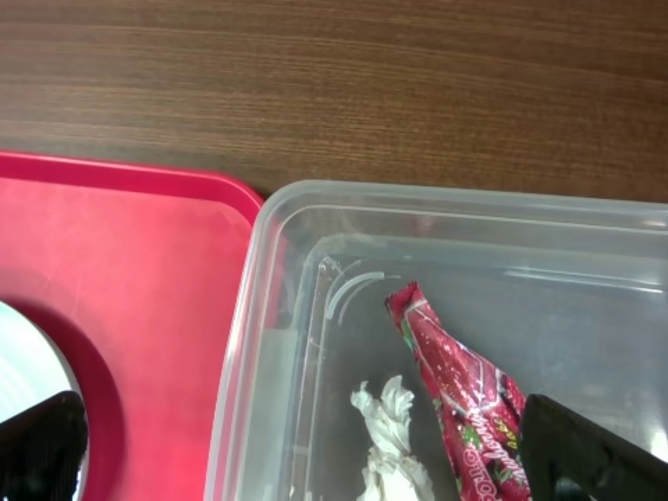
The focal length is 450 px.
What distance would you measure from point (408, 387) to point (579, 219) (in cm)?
12.5

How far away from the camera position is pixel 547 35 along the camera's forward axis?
0.27 m

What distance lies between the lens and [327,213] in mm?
163

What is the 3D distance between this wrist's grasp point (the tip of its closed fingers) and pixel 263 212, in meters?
0.08

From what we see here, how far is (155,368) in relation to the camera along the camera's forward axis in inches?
9.83

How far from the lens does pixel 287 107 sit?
271 mm

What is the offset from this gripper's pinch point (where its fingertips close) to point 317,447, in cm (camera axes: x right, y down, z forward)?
(-0.2, 6.9, 14.2)

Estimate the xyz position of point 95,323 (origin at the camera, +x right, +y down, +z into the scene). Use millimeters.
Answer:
(-141, 43, 256)

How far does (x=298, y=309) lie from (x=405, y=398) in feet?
0.23

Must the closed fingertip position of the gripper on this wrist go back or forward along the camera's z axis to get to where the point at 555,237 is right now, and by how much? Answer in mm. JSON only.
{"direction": "forward", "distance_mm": 82}

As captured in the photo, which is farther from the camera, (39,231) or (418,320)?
(39,231)

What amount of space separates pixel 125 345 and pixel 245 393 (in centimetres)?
13.9

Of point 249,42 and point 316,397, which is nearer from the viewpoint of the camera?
point 316,397

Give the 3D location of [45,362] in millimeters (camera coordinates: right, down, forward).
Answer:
(-164, 64, 244)

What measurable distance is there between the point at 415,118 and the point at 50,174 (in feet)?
0.73

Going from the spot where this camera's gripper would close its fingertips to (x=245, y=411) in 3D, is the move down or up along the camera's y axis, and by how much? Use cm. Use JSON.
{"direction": "down", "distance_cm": 1.8}

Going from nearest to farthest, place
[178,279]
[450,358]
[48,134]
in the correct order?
[450,358] → [178,279] → [48,134]

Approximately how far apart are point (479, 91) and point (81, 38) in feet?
0.85

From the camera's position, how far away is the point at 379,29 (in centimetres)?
27.5

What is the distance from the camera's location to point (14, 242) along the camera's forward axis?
267 mm

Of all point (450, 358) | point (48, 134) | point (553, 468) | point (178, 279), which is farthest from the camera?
point (48, 134)

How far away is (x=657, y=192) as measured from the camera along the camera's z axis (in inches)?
9.85

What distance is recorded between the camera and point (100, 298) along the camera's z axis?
25.8cm

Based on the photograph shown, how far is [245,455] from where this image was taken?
145 millimetres

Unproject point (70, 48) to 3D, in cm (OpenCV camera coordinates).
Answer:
(-17.7, -13.6, 28.8)

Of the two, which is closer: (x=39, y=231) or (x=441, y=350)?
(x=441, y=350)

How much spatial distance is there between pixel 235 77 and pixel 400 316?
176 mm
